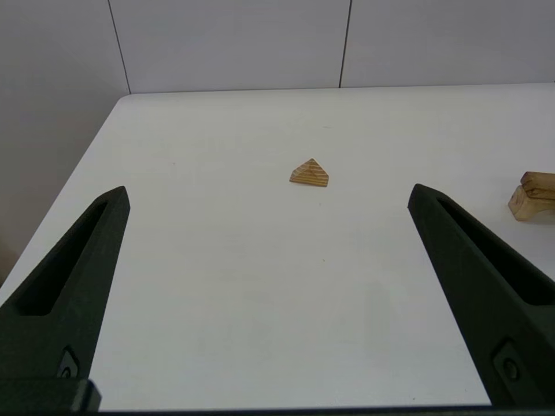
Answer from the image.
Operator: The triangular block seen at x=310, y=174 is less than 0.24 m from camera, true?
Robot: No.
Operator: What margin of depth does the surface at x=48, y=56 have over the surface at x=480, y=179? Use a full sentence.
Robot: From the viewpoint, the surface at x=48, y=56 is farther than the surface at x=480, y=179 by approximately 0.135 m.
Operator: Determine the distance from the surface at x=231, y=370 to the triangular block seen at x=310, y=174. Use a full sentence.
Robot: distance from the surface at x=231, y=370 to the triangular block seen at x=310, y=174 is roughly 0.271 m
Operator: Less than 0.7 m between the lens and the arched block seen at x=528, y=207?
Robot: Yes.
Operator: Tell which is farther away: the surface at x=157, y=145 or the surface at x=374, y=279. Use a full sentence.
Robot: Of the surface at x=157, y=145 and the surface at x=374, y=279, the one sitting further away is the surface at x=157, y=145.
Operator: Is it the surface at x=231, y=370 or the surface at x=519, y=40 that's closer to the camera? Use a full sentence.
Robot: In the comparison between the surface at x=231, y=370 and the surface at x=519, y=40, the closer to the camera is the surface at x=231, y=370.
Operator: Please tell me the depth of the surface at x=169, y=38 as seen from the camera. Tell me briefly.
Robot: The camera depth at the surface at x=169, y=38 is 0.633 m.
